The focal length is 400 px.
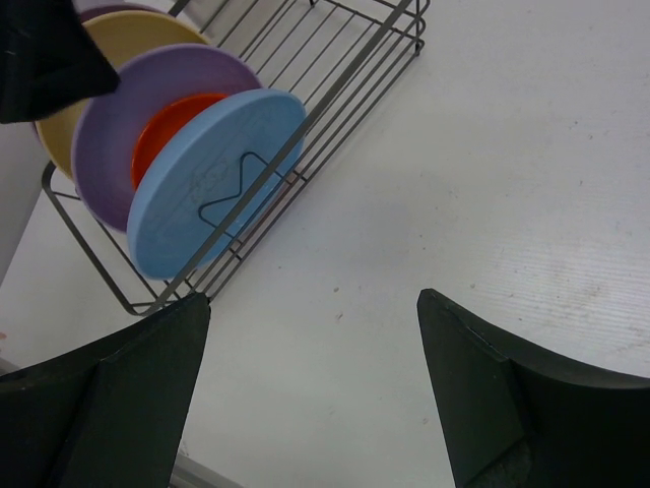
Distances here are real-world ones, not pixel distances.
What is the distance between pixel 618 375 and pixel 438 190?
1.088 ft

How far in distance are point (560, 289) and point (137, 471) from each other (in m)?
0.335

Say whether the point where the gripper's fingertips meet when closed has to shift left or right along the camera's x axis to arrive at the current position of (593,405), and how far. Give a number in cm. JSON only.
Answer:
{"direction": "right", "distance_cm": 4.0}

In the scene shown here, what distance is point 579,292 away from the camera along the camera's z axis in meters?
0.323

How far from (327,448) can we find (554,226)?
0.923 ft

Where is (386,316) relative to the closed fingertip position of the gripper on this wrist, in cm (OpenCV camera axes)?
(6.1, 4.6, 22.7)

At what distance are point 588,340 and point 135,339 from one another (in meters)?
0.335

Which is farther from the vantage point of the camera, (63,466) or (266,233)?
(266,233)

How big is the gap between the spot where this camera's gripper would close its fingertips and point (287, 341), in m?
0.269

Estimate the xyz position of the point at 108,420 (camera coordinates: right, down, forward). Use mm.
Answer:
(-45, 35, 81)

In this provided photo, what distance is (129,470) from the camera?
0.089 metres

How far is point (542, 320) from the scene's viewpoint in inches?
12.90

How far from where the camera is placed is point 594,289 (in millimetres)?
320

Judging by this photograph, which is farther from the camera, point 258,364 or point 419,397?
point 258,364

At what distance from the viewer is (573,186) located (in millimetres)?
347

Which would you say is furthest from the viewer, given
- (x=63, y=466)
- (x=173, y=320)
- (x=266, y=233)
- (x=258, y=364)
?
(x=266, y=233)

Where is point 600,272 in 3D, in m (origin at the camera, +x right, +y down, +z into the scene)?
(0.222, 0.021, 0.321)

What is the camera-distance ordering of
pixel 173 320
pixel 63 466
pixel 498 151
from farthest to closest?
pixel 498 151, pixel 173 320, pixel 63 466

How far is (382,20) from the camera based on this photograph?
46.0 centimetres

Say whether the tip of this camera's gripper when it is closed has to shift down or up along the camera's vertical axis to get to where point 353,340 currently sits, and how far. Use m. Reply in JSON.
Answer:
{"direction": "down", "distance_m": 0.069}

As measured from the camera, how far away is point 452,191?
0.385m

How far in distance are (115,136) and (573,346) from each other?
420mm

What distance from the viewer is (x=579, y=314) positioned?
319 mm

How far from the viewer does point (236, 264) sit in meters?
0.445

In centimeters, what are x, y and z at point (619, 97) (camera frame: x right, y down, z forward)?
(26.0, -13.3, 35.3)

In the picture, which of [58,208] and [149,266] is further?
[58,208]

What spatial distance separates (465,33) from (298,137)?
240 millimetres
